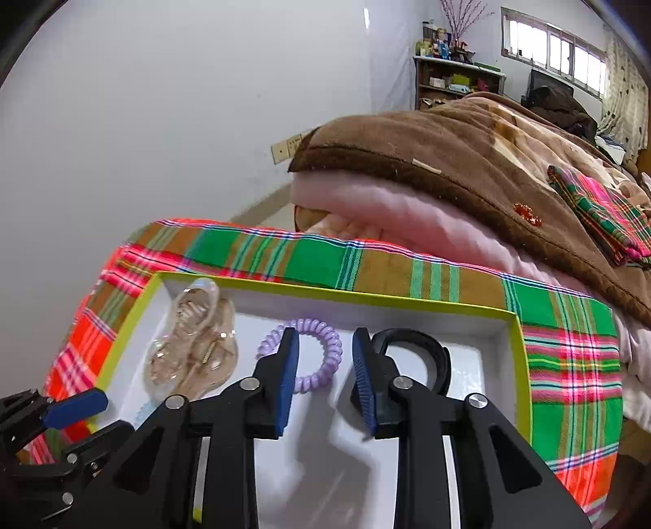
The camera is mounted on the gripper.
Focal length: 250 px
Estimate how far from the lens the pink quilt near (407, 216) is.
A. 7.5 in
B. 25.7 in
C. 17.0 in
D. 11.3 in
D. 11.3 in
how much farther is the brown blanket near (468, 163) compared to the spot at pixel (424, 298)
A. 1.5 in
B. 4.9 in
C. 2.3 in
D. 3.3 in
B. 4.9 in
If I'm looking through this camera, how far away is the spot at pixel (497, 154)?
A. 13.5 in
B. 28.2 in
A. 13.5 in
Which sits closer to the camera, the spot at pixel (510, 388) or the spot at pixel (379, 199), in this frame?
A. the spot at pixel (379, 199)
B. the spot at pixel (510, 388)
B. the spot at pixel (510, 388)
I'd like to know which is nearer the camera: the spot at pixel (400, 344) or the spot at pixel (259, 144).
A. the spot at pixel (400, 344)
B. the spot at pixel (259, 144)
A. the spot at pixel (400, 344)
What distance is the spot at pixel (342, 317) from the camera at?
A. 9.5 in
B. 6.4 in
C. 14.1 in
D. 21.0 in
B. 6.4 in
